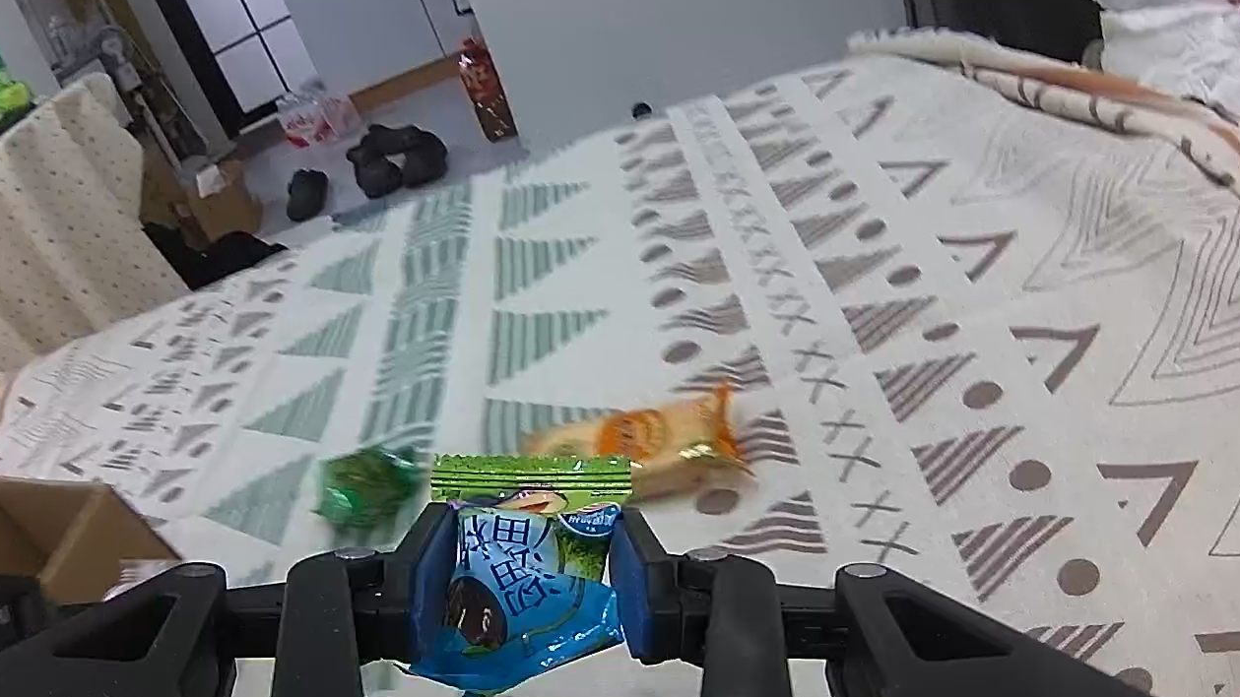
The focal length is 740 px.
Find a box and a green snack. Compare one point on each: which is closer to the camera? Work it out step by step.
Box: at (72, 538), depth ≈ 25.2 cm
Green snack: at (367, 484), depth ≈ 33.2 cm
Compare the depths: 25.2 < 33.2
Closer to the camera: box
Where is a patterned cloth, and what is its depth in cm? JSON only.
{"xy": [29, 253], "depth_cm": 82.5}
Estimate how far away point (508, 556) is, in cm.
12.5
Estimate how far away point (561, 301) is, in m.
0.434
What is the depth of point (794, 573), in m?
0.245
